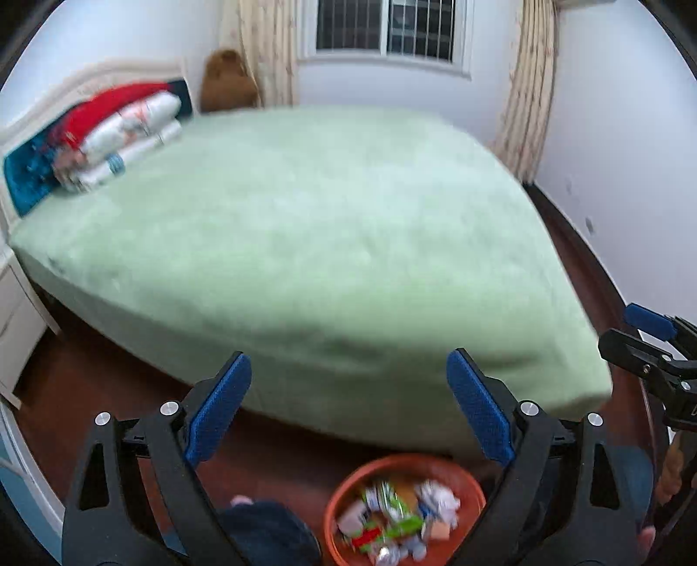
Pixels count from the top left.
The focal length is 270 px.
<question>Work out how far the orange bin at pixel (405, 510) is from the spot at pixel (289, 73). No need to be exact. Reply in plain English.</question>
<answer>The orange bin at pixel (405, 510) and the spot at pixel (289, 73) sit about 275 cm from each other.</answer>
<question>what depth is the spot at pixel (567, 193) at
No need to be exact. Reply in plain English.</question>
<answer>From the viewpoint of this photo, the spot at pixel (567, 193) is 143 cm away.</answer>
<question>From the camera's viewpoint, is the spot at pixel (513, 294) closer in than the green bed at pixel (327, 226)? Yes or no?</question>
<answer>Yes</answer>
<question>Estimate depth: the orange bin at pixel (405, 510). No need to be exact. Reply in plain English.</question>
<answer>The range from the camera to the orange bin at pixel (405, 510) is 36 cm.</answer>
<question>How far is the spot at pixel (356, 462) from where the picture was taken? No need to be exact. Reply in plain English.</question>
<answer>From the viewpoint of this photo, the spot at pixel (356, 462) is 56 cm away.</answer>
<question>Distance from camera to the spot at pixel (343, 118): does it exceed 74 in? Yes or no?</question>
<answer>No</answer>
